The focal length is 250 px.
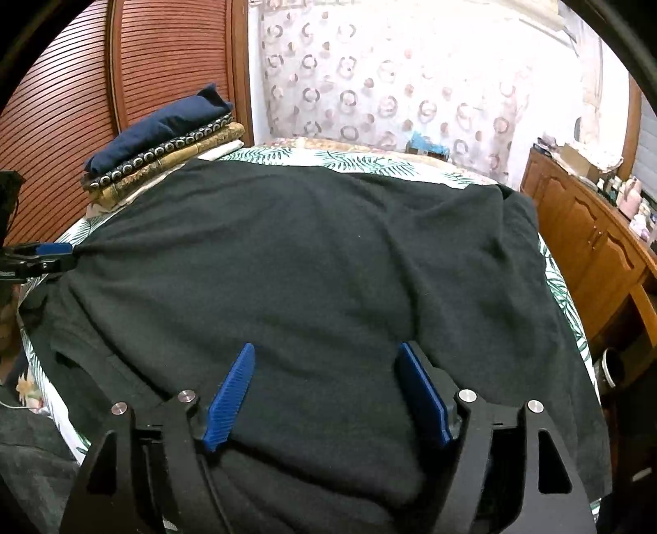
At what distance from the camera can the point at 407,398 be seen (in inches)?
3.72

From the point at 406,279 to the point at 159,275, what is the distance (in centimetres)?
14.6

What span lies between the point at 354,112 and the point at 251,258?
2183 mm

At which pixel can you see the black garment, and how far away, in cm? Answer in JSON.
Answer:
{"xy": [312, 263], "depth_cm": 14.7}

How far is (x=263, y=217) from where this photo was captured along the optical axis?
17.8 centimetres

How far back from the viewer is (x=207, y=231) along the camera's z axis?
168 mm

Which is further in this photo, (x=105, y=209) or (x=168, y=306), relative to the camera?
(x=105, y=209)

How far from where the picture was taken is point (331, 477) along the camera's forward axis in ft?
0.235

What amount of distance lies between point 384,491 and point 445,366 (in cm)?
5.7

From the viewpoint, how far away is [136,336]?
0.110 meters

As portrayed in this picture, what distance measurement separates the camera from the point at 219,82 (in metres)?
0.898

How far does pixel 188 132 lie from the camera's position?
0.317 metres

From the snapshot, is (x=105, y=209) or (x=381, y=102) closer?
(x=105, y=209)

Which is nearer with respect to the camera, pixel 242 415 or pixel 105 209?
pixel 242 415

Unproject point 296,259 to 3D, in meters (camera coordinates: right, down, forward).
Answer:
(-0.015, -0.016, 0.150)

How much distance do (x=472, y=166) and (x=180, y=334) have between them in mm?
2307

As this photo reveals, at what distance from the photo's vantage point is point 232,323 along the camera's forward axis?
0.396 feet

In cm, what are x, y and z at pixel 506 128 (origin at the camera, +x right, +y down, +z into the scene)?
(146.7, -126.9, 140.6)
